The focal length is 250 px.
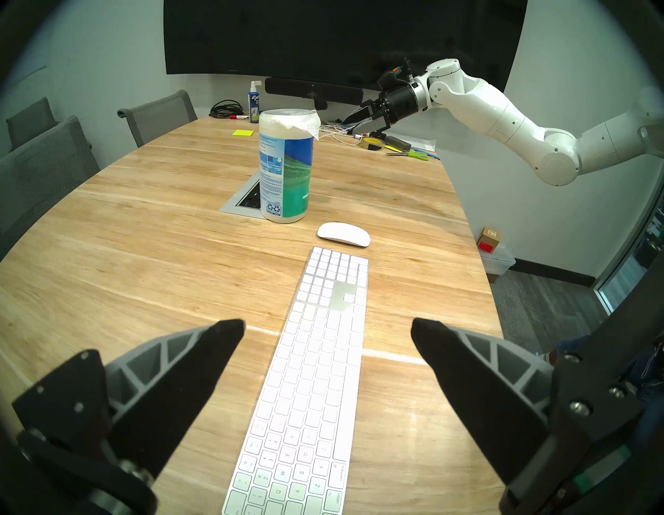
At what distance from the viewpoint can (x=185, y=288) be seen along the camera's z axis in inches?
15.45

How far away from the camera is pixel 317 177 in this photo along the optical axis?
0.77m

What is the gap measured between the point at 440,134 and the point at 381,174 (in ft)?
2.30

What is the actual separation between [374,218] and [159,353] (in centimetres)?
58.6

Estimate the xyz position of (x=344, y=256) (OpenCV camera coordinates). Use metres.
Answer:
(0.029, 0.002, 0.486)

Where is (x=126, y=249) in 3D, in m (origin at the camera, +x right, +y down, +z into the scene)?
(-0.393, -0.012, 0.440)

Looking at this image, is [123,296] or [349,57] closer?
[123,296]

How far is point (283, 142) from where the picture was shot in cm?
43.9

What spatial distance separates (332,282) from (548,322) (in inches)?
67.40

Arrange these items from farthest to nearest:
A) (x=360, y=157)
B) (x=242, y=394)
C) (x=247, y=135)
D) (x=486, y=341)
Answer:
1. (x=247, y=135)
2. (x=360, y=157)
3. (x=242, y=394)
4. (x=486, y=341)

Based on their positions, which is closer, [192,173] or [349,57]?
[192,173]

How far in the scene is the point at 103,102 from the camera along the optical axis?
1.33 meters

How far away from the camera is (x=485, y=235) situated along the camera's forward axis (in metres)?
1.50

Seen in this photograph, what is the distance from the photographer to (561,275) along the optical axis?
1.71m

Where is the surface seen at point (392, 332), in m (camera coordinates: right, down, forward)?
(0.095, 0.117, 0.380)

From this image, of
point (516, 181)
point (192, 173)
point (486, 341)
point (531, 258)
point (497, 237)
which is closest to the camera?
point (486, 341)

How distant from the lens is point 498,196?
1.44 meters

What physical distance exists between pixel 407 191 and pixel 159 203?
2.220 ft

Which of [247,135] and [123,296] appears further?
[247,135]

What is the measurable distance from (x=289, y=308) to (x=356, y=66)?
1.13m

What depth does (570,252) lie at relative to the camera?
1587 millimetres

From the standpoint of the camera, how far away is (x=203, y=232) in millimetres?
503

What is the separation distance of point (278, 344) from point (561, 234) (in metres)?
2.06
